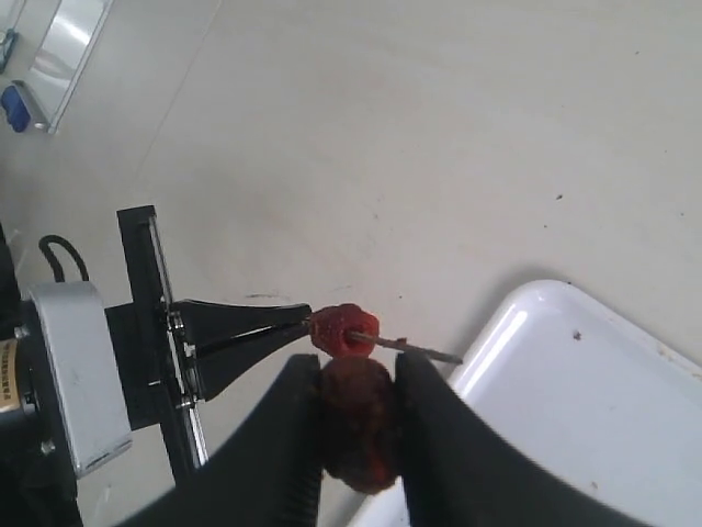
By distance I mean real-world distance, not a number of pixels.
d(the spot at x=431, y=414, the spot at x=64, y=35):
1370 millimeters.
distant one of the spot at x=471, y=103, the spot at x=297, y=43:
The spot at x=297, y=43.
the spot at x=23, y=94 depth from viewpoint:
1263 millimeters.
